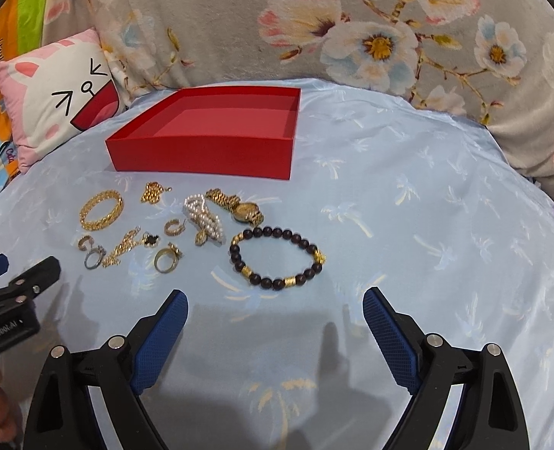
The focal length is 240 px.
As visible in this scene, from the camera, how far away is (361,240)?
193 millimetres

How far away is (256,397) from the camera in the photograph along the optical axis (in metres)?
0.105

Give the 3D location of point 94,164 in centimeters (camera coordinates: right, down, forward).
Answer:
(-28.9, -9.7, 28.4)

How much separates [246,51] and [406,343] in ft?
1.954

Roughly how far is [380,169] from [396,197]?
0.057 m

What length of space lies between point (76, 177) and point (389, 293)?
1.388ft

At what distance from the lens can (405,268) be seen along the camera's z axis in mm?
171

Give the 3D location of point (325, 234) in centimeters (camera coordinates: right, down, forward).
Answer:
(4.1, 0.8, 19.8)

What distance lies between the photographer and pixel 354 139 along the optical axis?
0.337 metres

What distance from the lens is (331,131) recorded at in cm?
35.5

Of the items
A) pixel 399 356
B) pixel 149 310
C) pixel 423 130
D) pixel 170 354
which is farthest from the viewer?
pixel 423 130

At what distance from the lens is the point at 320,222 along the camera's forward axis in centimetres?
20.8

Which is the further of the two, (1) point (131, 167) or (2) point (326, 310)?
(1) point (131, 167)

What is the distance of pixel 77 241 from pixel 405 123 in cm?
53.0

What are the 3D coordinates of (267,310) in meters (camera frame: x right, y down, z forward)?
(-0.006, 0.055, 0.146)

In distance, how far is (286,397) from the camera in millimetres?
106

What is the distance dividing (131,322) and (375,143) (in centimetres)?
37.2

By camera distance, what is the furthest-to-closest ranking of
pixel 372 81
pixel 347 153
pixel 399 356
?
pixel 372 81 → pixel 347 153 → pixel 399 356

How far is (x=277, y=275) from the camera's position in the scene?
6.58 inches

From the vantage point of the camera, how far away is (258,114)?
39.6 cm

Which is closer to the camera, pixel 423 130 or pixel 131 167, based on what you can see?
pixel 131 167

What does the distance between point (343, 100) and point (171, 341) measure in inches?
18.62
